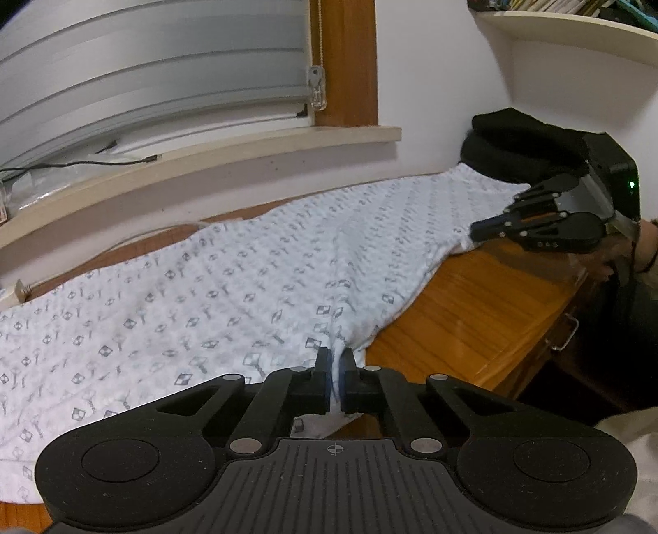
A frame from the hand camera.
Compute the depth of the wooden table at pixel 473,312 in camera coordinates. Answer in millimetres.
247 millimetres
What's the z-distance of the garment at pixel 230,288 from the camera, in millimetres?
275 millimetres
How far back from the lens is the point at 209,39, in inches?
14.7 inches
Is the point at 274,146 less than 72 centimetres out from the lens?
Yes
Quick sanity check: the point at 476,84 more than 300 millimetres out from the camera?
Yes
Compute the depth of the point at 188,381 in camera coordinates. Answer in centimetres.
17.3 centimetres
